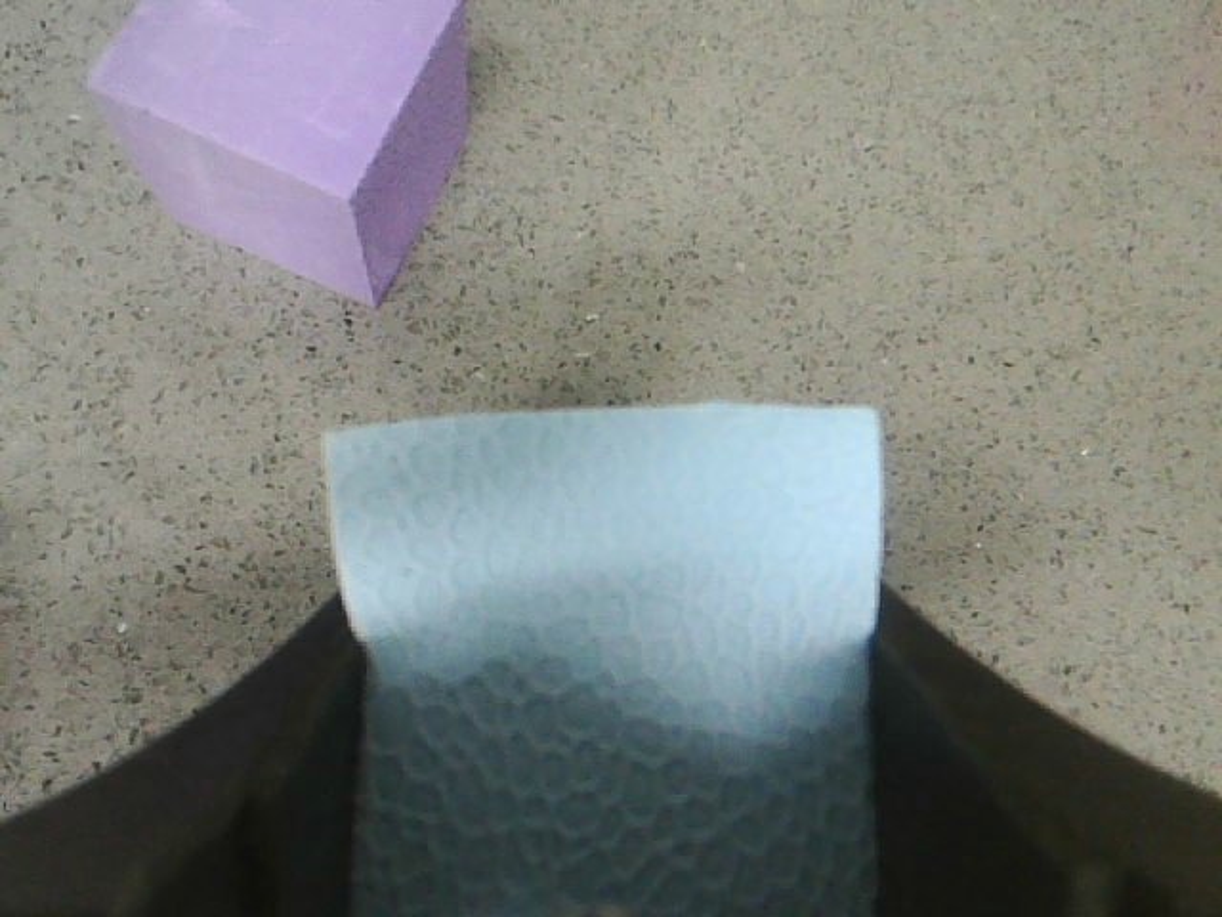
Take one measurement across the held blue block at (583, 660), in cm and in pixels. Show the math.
Real size ≈ 5.2 cm
Endpoints: (369, 660), (869, 660)
Size in the image = 869 − 369 = 500 px
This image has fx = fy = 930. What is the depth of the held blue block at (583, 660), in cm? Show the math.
Distance from the camera = focal length × real size / size in the image = 930 × 5.2 / 500 = 9.7 cm
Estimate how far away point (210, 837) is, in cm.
6.5
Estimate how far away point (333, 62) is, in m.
0.202
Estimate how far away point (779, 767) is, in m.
0.096
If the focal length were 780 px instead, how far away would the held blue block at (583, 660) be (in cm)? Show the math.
Distance from the camera = focal length × real size / size in the image = 780 × 5.2 / 500 = 8.1 cm
